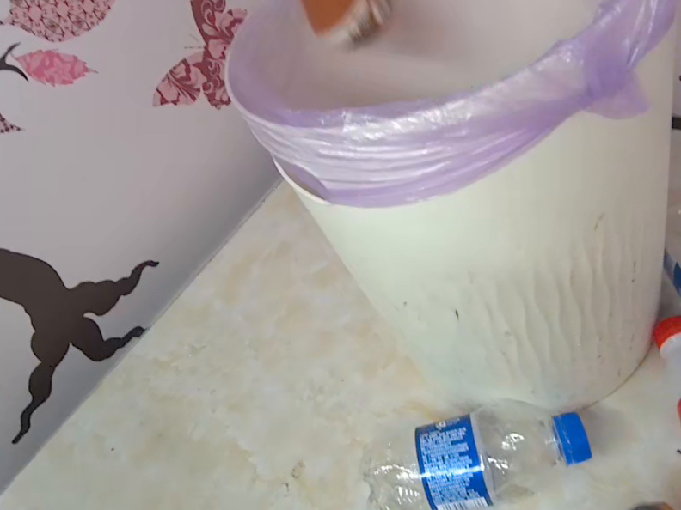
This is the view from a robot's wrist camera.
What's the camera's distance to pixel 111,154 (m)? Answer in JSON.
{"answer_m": 0.680}
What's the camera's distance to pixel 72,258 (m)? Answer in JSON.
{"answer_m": 0.685}
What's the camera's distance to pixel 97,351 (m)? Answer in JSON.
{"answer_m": 0.740}
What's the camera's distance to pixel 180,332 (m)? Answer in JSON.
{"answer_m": 0.678}
